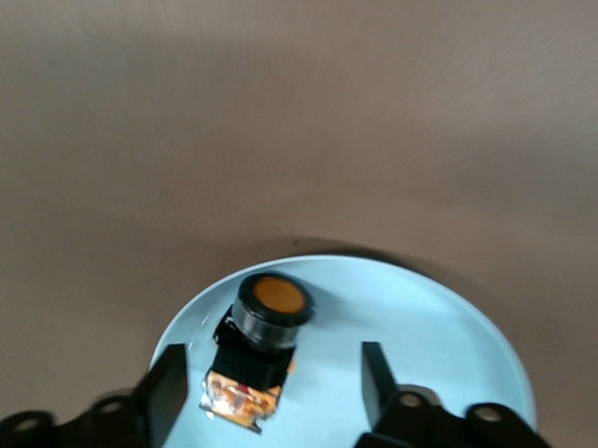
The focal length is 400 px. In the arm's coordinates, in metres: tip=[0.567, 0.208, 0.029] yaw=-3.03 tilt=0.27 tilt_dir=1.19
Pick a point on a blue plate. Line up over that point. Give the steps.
Blue plate: at (431, 348)
Spot straight below the gripper: (278, 349)
Offset right in the picture: about 0.070 m
Offset up in the picture: about -0.015 m
Picture right, in the arm's axes = (cos(yaw), sin(yaw)) = (cos(-3.03), sin(-3.03)) = (-0.994, -0.111)
Picture up, in the arm's axes = (-sin(yaw), cos(yaw)) = (0.111, -0.994)
Move = offset right * picture right + offset up * picture up = 0.070 * (-0.994, -0.111) + (-0.015) * (0.111, -0.994) = (-0.071, 0.007) m
Goal = tip + move = (0.567, 0.208) + (-0.071, 0.007) = (0.496, 0.215) m
Distance to move = sqrt((-0.071)^2 + 0.007^2) = 0.071 m
Lined up before moving (within 0.02 m)? 0.071 >= 0.02, so no
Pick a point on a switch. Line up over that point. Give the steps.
Switch: at (259, 354)
Spot straight below the gripper: (278, 349)
Offset right in the picture: about -0.010 m
Offset up in the picture: about -0.005 m
Picture right, in the arm's axes = (cos(yaw), sin(yaw)) = (cos(-3.03), sin(-3.03)) = (-0.994, -0.111)
Picture up, in the arm's axes = (-sin(yaw), cos(yaw)) = (0.111, -0.994)
Move = offset right * picture right + offset up * picture up = -0.010 * (-0.994, -0.111) + (-0.005) * (0.111, -0.994) = (0.009, 0.006) m
Goal = tip + move = (0.567, 0.208) + (0.009, 0.006) = (0.576, 0.214) m
Distance to move = sqrt(0.009^2 + 0.006^2) = 0.011 m
Lined up before moving (within 0.02 m)? 0.011 < 0.02, so yes
